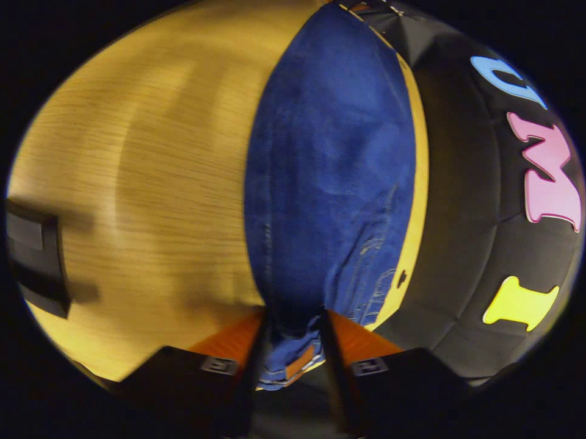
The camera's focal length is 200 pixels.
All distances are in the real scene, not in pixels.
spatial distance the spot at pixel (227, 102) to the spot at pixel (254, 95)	2.1 cm
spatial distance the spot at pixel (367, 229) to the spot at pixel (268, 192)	12.8 cm
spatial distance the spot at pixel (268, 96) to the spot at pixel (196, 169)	7.1 cm
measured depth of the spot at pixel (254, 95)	10.0 cm
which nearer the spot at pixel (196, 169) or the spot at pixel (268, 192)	the spot at pixel (196, 169)
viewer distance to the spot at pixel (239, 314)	11.9 cm
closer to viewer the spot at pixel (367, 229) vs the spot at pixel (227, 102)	the spot at pixel (227, 102)
